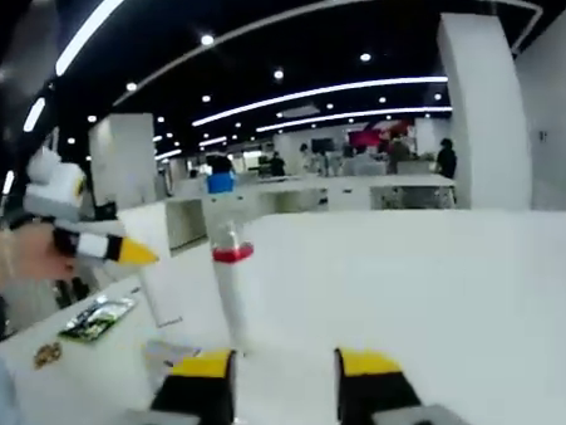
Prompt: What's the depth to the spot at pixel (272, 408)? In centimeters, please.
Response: Looks like 19.5 centimeters.

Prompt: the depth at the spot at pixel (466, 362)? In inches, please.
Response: 7.7 inches, roughly.

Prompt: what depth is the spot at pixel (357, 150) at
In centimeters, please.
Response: Its depth is about 489.6 centimeters.

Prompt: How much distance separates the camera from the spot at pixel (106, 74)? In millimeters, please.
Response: About 2748 millimeters.

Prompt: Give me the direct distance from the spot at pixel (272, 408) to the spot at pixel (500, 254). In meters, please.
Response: Looks like 0.550 meters.

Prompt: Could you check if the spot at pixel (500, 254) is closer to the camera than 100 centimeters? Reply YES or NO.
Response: YES

